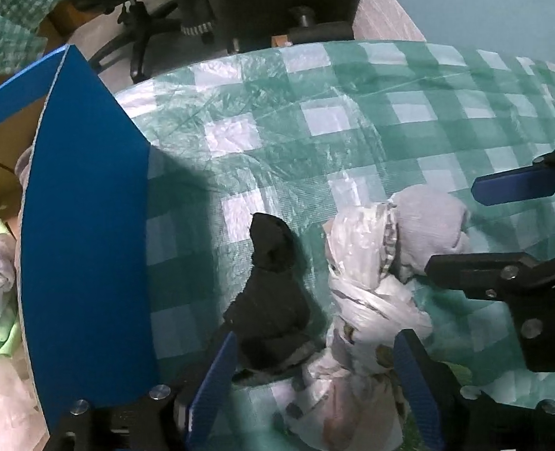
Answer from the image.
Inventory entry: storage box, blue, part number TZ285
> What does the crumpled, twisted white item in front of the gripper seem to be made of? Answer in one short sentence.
It seems to be made of thin plastic.
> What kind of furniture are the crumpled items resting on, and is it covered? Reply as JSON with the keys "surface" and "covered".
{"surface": "table", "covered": true}
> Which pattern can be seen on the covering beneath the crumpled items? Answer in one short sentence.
It has a checked pattern.
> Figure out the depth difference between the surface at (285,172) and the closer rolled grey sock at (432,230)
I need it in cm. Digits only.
5.8
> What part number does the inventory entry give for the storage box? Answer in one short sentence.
The part number is TZ285.
